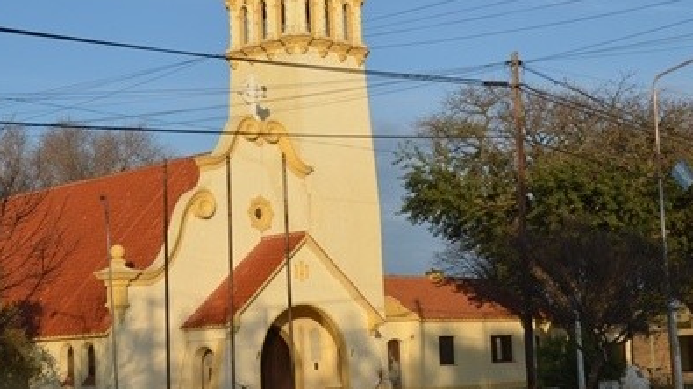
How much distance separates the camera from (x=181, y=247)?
43.7 metres

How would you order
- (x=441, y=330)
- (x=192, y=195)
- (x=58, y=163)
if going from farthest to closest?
(x=58, y=163)
(x=441, y=330)
(x=192, y=195)

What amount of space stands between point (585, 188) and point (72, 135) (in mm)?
37012

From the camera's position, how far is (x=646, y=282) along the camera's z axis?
102ft

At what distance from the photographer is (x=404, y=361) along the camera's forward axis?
5046 centimetres

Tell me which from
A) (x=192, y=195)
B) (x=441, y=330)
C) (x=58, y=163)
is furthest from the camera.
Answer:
(x=58, y=163)

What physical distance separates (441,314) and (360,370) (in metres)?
7.92

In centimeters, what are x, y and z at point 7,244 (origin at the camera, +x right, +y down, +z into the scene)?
(-1106, 163, 4622)

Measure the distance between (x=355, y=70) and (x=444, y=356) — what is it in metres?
13.6

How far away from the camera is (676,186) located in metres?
47.1

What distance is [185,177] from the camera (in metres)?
46.6

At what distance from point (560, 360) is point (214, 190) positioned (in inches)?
488

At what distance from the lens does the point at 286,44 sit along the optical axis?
4802 centimetres

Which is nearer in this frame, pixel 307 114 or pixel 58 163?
pixel 307 114

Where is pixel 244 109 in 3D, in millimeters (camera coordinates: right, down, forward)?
(-3513, -2938, 48711)

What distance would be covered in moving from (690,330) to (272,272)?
1240 inches

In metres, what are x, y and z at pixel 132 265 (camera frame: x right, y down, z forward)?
(-6.57, 2.18, 43.46)

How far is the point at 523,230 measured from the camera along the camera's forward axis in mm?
31605

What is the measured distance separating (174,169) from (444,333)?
12183mm

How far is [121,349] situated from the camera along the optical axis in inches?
1651

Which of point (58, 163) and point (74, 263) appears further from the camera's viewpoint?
point (58, 163)

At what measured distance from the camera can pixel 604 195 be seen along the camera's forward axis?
4503 centimetres
